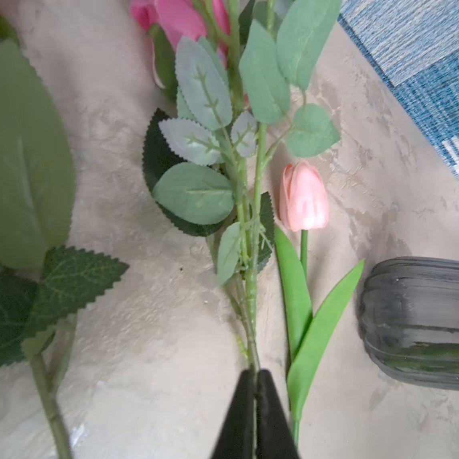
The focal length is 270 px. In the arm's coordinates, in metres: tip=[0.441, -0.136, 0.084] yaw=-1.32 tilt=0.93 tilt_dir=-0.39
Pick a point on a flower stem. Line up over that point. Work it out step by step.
Flower stem: pixel (57, 432)
Where the gripper would land: (186, 358)
Gap right in the image ~ -0.053 m
Gap up in the image ~ -0.021 m
Image right, in the arm's axes = (cos(yaw), sin(yaw)) = (cos(-1.32), sin(-1.32)) = (0.248, -0.969)
Image up, in the arm's axes = (-sin(yaw), cos(yaw)) = (0.969, 0.248)
Move = gap right * image right + gap up * image up = -0.053 * (0.248, -0.969) + (-0.021) * (0.969, 0.248) = (-0.033, 0.046) m
Goal = tip + move = (0.441, -0.136) + (-0.033, 0.046) = (0.408, -0.090) m
Length of the move = sqrt((-0.033)**2 + 0.046**2) = 0.057 m
Lined up before moving (within 0.02 m)? 0.057 >= 0.02, so no
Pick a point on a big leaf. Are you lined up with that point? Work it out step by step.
Big leaf: pixel (9, 156)
Where the gripper would land: (186, 358)
Gap right in the image ~ -0.080 m
Gap up in the image ~ 0.071 m
Image right, in the arm's axes = (cos(yaw), sin(yaw)) = (cos(-1.32), sin(-1.32)) = (0.248, -0.969)
Image up, in the arm's axes = (-sin(yaw), cos(yaw)) = (0.969, 0.248)
Move = gap right * image right + gap up * image up = -0.080 * (0.248, -0.969) + 0.071 * (0.969, 0.248) = (0.049, 0.095) m
Goal = tip + move = (0.441, -0.136) + (0.049, 0.095) = (0.490, -0.041) m
Length of the move = sqrt(0.049**2 + 0.095**2) = 0.107 m
Lined up (within 0.02 m)? 0.107 >= 0.02, so no
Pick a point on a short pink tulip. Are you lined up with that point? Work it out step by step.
Short pink tulip: pixel (303, 211)
Where the gripper would land: (186, 358)
Gap right in the image ~ 0.060 m
Gap up in the image ~ 0.080 m
Image right, in the arm's axes = (cos(yaw), sin(yaw)) = (cos(-1.32), sin(-1.32)) = (0.248, -0.969)
Image up, in the arm's axes = (-sin(yaw), cos(yaw)) = (0.969, 0.248)
Move = gap right * image right + gap up * image up = 0.060 * (0.248, -0.969) + 0.080 * (0.969, 0.248) = (0.092, -0.038) m
Goal = tip + move = (0.441, -0.136) + (0.092, -0.038) = (0.533, -0.174) m
Length of the move = sqrt(0.092**2 + (-0.038)**2) = 0.100 m
Lined up (within 0.02 m)? 0.100 >= 0.02, so no
